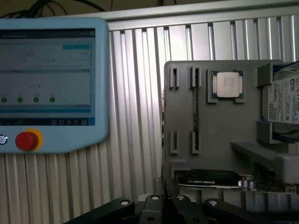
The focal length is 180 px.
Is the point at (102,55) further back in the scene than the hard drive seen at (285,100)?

Yes

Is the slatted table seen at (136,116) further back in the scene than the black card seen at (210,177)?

Yes

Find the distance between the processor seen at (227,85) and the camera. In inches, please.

Approximately 12.1 in

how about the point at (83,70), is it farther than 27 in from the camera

No

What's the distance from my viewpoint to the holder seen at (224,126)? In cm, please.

Approximately 32.2 cm

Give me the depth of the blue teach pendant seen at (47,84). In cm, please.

Approximately 31.1 cm

